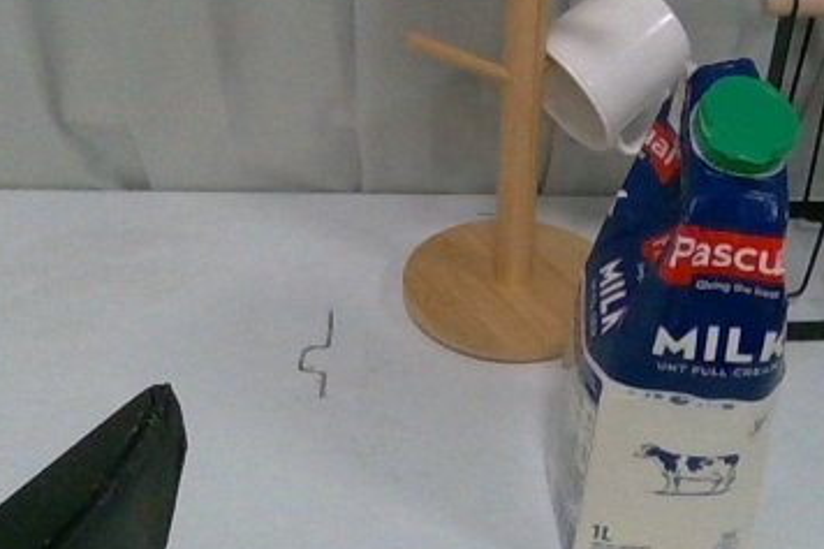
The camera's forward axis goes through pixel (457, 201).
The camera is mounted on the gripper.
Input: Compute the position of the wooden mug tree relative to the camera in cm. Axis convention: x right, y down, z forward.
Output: 1.7, 4.9, 53.3
